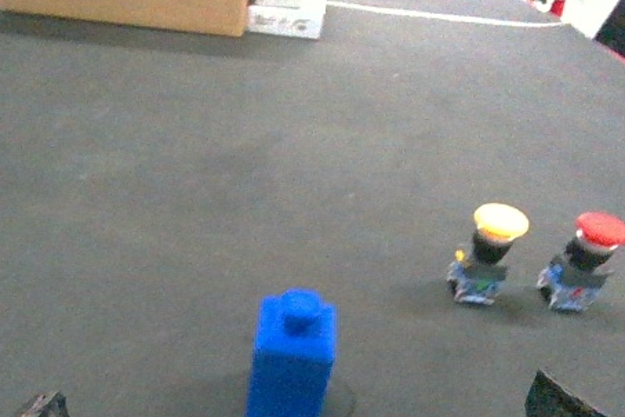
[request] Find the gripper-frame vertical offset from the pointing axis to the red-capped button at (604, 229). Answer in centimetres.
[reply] down by 11.0 cm
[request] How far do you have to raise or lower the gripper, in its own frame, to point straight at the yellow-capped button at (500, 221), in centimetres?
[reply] down by 10.5 cm
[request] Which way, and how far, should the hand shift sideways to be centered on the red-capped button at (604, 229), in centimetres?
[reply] right by 27.0 cm
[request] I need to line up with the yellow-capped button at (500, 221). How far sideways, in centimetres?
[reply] right by 18.9 cm
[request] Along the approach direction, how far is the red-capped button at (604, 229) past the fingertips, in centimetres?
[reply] roughly 31.3 cm
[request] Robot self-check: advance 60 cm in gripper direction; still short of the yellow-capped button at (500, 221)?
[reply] no
